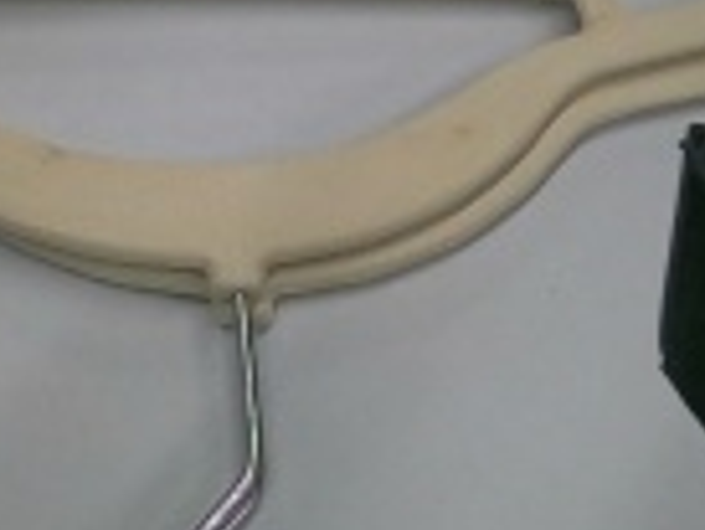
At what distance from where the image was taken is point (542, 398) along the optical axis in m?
0.184

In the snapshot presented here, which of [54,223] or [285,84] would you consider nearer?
[54,223]

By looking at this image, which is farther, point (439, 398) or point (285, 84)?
point (285, 84)

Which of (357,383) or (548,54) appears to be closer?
(357,383)

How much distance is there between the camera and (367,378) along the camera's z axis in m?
0.180

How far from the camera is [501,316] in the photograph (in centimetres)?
19.0

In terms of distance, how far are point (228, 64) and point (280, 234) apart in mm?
41

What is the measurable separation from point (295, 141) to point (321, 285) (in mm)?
30

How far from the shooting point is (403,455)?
17.5 centimetres

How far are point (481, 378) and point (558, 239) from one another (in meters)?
0.031

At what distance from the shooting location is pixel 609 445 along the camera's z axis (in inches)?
7.15

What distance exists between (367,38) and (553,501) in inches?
3.62

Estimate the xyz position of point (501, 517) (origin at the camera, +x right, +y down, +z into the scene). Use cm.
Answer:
(2.1, 3.6, 17.3)

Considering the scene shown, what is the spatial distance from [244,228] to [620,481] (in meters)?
0.069

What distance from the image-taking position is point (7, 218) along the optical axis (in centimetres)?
17.8

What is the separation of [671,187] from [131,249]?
97 millimetres

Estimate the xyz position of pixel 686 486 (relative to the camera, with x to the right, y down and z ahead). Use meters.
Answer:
(0.049, 0.032, 0.180)

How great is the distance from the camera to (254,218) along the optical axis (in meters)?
0.186

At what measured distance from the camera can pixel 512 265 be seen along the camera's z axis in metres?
0.195

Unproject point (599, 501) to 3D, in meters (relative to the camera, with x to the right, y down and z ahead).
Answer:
(0.035, 0.034, 0.177)

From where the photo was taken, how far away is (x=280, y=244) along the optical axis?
185 millimetres
